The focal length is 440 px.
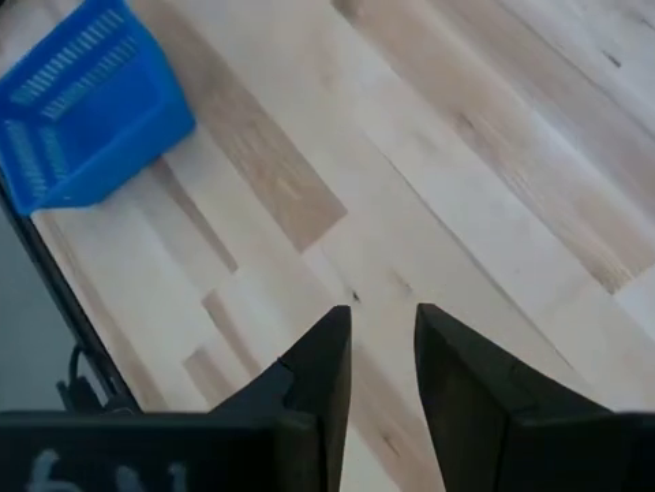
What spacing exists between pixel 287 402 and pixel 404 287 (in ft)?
0.83

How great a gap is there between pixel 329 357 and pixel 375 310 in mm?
240

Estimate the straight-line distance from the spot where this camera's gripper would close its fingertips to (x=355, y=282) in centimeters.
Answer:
21.1

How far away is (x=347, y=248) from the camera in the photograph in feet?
1.06

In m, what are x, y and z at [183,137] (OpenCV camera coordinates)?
(-0.124, -0.094, 0.386)

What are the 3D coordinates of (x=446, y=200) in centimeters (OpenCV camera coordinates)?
(8.1, -3.1, 29.8)

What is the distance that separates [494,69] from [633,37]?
0.265ft

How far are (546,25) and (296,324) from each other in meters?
0.27

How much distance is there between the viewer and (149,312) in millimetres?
395

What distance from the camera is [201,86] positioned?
0.39m

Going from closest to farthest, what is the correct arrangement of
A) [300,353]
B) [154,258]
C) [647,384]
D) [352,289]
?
[300,353]
[647,384]
[352,289]
[154,258]

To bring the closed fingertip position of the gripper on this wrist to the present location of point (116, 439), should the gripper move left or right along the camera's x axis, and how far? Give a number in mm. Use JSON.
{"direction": "left", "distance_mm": 30}

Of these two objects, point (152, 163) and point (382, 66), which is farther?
point (152, 163)

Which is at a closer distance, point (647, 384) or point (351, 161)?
point (647, 384)

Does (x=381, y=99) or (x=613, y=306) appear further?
(x=381, y=99)

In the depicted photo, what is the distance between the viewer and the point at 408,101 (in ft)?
1.03

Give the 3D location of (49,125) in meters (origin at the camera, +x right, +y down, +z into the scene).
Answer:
(-0.261, -0.114, 0.421)

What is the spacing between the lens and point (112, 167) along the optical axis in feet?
1.18

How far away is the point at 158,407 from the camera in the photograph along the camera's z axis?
1.256 feet

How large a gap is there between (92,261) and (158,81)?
19.0cm

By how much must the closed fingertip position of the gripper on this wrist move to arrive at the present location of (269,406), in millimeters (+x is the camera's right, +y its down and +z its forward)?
(-22, 3, -49)

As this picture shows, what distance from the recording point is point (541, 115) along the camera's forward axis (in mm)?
278

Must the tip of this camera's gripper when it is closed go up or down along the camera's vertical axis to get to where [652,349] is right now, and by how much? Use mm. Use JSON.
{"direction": "down", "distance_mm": 40}

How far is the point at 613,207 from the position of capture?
0.26m

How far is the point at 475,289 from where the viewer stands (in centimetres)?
28.6

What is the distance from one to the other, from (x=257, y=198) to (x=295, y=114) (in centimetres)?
7.3

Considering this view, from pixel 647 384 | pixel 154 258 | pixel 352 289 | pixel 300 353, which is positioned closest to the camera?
pixel 300 353
